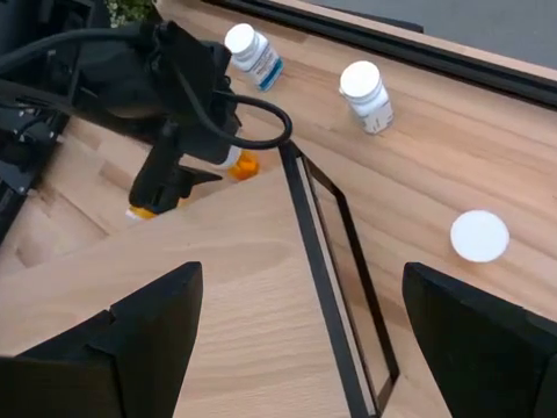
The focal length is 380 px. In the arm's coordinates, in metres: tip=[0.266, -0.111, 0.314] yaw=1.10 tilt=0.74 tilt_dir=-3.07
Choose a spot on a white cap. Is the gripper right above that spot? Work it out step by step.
White cap: at (480, 238)
Spot straight below the gripper: (413, 300)
Offset right in the image ~ 0.066 m
Offset up in the image ~ 0.049 m
Image right, in the arm's axes = (cos(yaw), sin(yaw)) = (cos(1.10), sin(1.10)) = (0.454, 0.891)
Image up, in the arm's axes = (-sin(yaw), cos(yaw)) = (-0.891, 0.454)
Move = offset right * image right + offset up * image up = 0.066 * (0.454, 0.891) + 0.049 * (-0.891, 0.454) = (-0.014, 0.081) m
New position = tip + move = (0.266, -0.111) + (-0.014, 0.081) = (0.252, -0.030) m
Length of the move = sqrt((-0.014)**2 + 0.081**2) = 0.082 m
Lined up (within 0.02 m)? 0.082 >= 0.02, so no
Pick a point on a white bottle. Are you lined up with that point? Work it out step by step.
White bottle: at (362, 91)
Spot straight below the gripper: (413, 300)
Offset right in the image ~ -0.022 m
Offset up in the image ~ 0.200 m
Image right, in the arm's axes = (cos(yaw), sin(yaw)) = (cos(1.10), sin(1.10)) = (0.454, 0.891)
Image up, in the arm's axes = (-sin(yaw), cos(yaw)) = (-0.891, 0.454)
Move = offset right * image right + offset up * image up = -0.022 * (0.454, 0.891) + 0.200 * (-0.891, 0.454) = (-0.188, 0.071) m
New position = tip + move = (0.266, -0.111) + (-0.188, 0.071) = (0.078, -0.040) m
Length of the move = sqrt((-0.188)**2 + 0.071**2) = 0.201 m
Lined up (within 0.02 m)? 0.201 >= 0.02, so no
